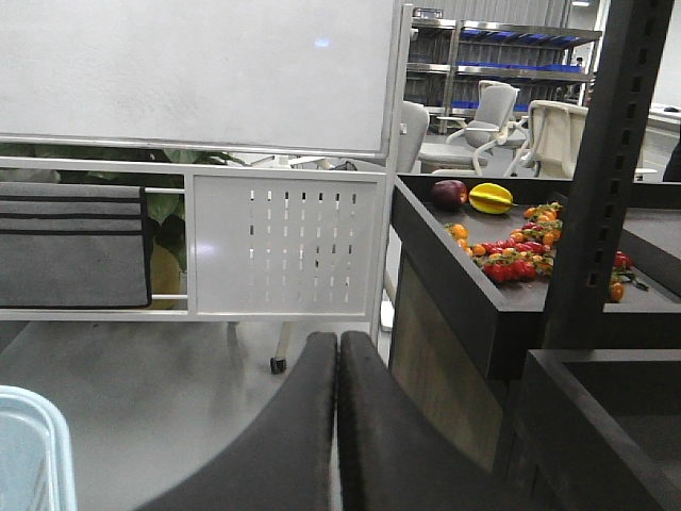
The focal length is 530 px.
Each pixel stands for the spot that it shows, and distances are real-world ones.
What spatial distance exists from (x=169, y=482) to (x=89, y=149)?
2.726ft

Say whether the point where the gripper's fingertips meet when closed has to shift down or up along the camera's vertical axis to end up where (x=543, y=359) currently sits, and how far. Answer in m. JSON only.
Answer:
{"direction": "down", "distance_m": 0.096}

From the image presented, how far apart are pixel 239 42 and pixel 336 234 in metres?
0.474

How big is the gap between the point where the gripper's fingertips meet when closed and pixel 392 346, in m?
1.290

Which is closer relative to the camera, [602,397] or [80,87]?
[602,397]

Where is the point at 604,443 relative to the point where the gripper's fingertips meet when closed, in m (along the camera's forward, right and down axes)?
(0.321, 0.222, 0.140)

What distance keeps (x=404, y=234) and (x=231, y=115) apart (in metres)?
0.454

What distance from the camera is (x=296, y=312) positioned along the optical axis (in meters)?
1.321

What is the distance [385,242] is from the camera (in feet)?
4.060

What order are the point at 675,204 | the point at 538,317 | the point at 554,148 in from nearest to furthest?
the point at 538,317 < the point at 675,204 < the point at 554,148

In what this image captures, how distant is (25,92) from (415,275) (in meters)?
0.904

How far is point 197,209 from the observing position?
47.39 inches

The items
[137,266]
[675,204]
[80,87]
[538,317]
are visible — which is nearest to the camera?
[538,317]

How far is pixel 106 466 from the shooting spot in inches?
53.39

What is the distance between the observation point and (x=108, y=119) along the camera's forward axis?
111.7 centimetres

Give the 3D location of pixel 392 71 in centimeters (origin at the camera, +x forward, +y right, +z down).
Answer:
(114.6, 11.7, -36.6)

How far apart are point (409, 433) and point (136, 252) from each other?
1.223m

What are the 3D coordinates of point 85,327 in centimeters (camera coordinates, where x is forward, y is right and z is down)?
(199.4, -94.9, 32.9)

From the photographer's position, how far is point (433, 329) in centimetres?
106.4

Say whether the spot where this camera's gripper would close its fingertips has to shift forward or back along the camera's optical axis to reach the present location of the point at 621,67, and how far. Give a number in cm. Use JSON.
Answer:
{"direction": "forward", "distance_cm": 38.2}

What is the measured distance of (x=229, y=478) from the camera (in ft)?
0.209

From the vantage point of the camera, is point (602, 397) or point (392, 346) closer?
point (602, 397)

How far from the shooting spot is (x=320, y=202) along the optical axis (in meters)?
1.225

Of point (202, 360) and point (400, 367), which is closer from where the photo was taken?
point (400, 367)

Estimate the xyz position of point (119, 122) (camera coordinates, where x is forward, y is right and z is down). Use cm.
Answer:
(112.2, -46.3, -24.8)

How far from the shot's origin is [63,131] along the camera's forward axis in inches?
43.99

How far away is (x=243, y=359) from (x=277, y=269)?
0.703 metres
